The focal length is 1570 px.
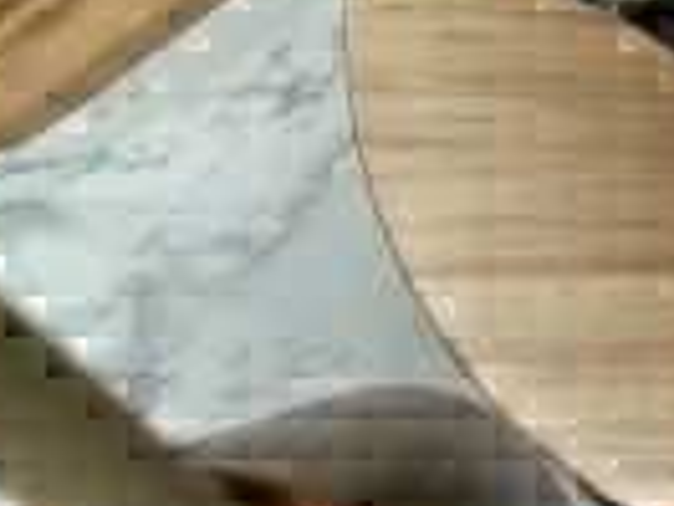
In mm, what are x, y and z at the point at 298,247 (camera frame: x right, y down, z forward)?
(-9, -1, 399)

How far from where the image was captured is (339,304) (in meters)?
0.397

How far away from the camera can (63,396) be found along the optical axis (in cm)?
15.0

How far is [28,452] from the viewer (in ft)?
0.494

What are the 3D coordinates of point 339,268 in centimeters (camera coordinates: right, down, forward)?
(0.1, 0.4, 39.7)

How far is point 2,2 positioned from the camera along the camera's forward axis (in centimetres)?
39.8

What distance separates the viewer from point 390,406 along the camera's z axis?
363 mm

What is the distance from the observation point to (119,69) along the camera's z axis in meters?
0.407

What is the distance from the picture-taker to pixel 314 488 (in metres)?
0.253

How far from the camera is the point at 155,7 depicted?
1.273 ft

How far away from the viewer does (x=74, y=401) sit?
0.153m
